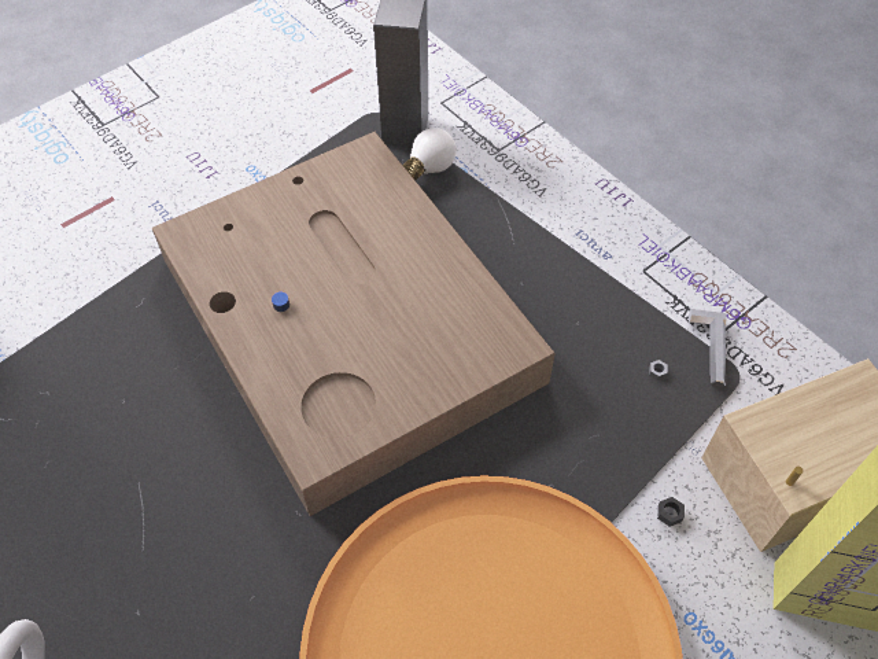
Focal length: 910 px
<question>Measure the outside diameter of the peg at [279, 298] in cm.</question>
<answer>1 centimeter</answer>
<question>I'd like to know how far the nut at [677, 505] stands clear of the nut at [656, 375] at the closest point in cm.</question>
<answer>7 centimeters</answer>
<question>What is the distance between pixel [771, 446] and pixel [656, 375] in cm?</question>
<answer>9 centimeters</answer>
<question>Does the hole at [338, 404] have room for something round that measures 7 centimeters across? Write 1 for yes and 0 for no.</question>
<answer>0</answer>
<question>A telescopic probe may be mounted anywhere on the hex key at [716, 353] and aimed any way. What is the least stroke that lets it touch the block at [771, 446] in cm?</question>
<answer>3 centimeters</answer>
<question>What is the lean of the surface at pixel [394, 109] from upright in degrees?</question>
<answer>0 degrees</answer>
